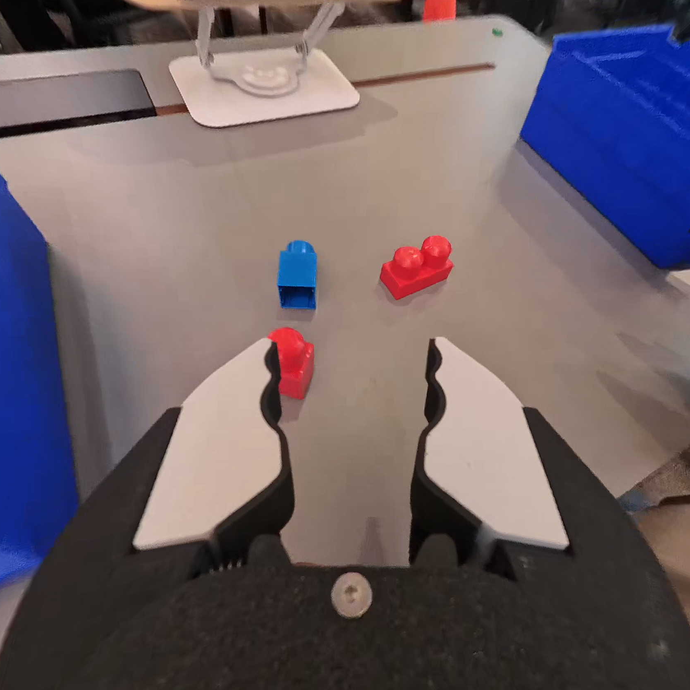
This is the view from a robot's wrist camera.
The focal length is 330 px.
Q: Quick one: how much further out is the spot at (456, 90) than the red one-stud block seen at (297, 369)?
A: 29.4 centimeters
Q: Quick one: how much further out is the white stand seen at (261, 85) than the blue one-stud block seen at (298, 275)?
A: 17.9 centimeters
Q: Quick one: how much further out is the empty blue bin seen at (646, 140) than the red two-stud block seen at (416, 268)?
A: 4.5 centimeters
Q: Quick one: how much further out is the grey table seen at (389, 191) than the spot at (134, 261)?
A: 7.8 centimeters
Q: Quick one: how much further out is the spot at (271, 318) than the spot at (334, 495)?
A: 6.9 centimeters
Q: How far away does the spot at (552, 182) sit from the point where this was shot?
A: 42.9 centimeters
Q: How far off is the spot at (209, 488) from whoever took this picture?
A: 6.8 centimeters
